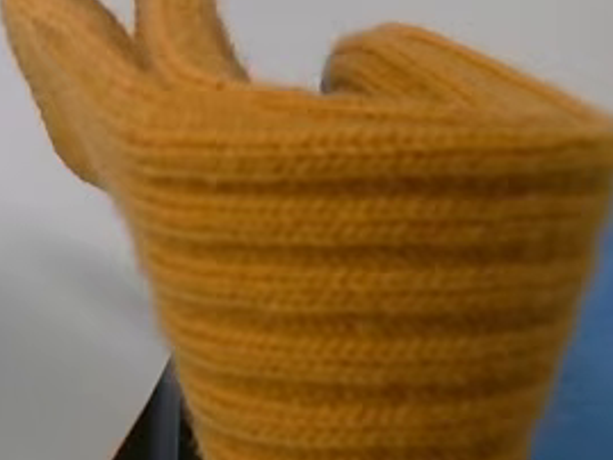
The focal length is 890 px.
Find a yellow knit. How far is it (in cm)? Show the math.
Location: (365, 351)
Edge pixels: (178, 374), (609, 211)
Apparent size = √((609 − 178)² + (374 − 211)²) = 461 px
Actual size ≈ 2.9 cm
Distance from the camera = focal length × actual size / apparent size = 890 × 2.9 / 461 = 5.6 cm
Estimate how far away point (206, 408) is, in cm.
5.6
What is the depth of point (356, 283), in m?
0.05
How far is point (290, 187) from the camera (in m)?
0.05
